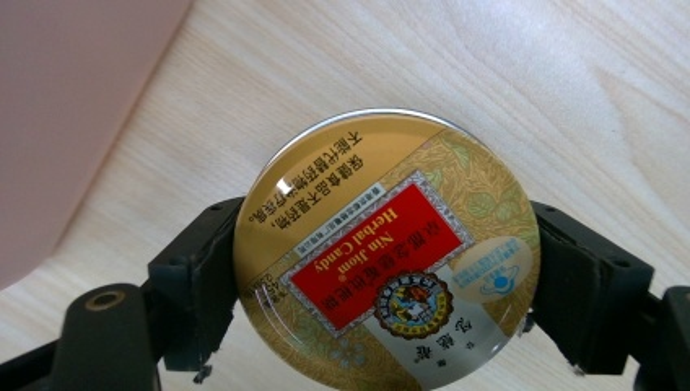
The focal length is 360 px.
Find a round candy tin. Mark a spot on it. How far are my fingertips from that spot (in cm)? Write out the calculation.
Where the fingertips would meet: at (372, 215), depth ≈ 11.2 cm
Round candy tin: at (386, 232), depth ≈ 6.7 cm
Ahead = object depth − fingertip depth = 6.7 − 11.2 = -4.5 cm
Right of the fingertips ≈ -0.1 cm
Down from the fingertips ≈ 0.0 cm
Straight-line distance = √(ahead² + right² + down²) = √((-4.5)² + (-0.1)² + 0.0²) = 4.5 cm
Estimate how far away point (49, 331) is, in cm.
15.0
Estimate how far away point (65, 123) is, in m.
0.130
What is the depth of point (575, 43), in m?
0.123
